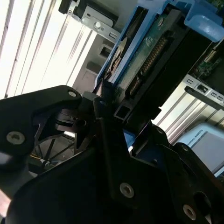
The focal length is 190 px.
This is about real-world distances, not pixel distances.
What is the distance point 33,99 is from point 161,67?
0.228ft

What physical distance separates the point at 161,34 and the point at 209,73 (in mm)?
426

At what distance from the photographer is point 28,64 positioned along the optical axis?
1.563 feet

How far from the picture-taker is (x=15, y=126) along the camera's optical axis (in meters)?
0.072

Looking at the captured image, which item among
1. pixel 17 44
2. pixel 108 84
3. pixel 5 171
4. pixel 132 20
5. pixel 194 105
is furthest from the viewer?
pixel 194 105

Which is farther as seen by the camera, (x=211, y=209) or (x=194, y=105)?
(x=194, y=105)

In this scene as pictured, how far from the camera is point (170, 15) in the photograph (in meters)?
0.101

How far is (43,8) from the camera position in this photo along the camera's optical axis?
1.328ft

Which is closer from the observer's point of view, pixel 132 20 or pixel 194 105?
pixel 132 20

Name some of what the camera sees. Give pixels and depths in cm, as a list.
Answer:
- disk [157, 52]: 10.2 cm

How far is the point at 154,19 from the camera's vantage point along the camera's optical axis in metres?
0.120

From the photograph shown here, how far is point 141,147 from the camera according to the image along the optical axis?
0.120 m

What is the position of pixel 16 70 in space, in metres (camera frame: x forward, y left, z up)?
(0.486, 0.254, 0.111)

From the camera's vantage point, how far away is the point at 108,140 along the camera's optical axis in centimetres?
8.3

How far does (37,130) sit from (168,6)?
0.101m

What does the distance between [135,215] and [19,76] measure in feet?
1.709

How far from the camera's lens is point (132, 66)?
126 mm

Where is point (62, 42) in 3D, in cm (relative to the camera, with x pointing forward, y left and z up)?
(44.5, 12.0, 16.9)
